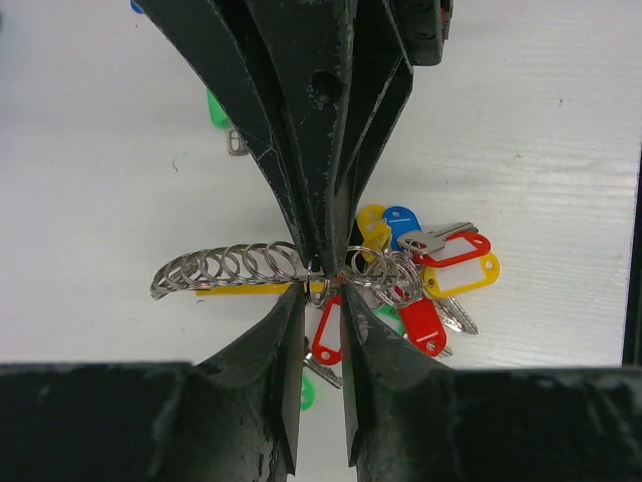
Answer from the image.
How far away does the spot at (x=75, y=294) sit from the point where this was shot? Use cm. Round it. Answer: I'd say 32 cm.
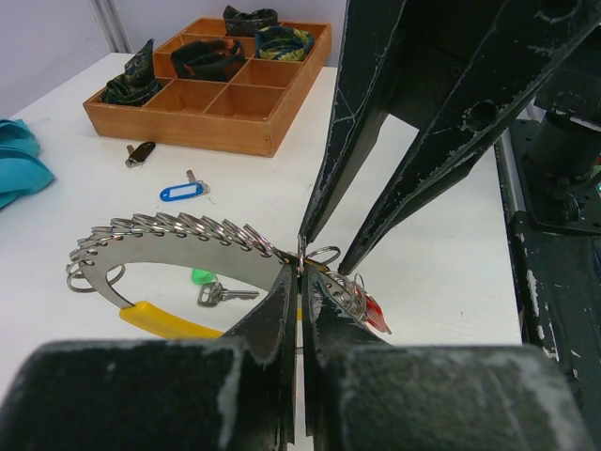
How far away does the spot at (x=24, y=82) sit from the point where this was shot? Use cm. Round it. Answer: I'd say 60 cm.
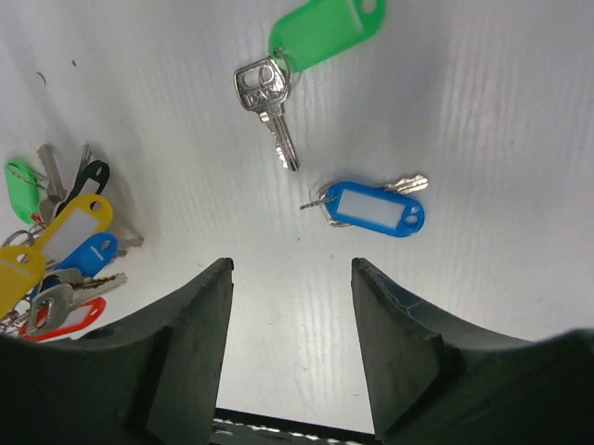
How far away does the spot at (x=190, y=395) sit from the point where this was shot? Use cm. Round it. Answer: I'd say 9 cm.
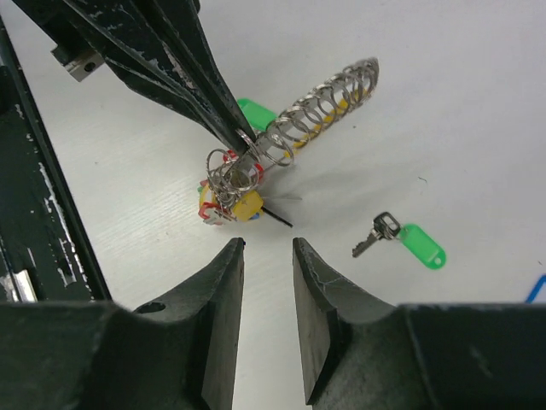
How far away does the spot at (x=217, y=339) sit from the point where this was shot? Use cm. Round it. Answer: I'd say 7 cm.
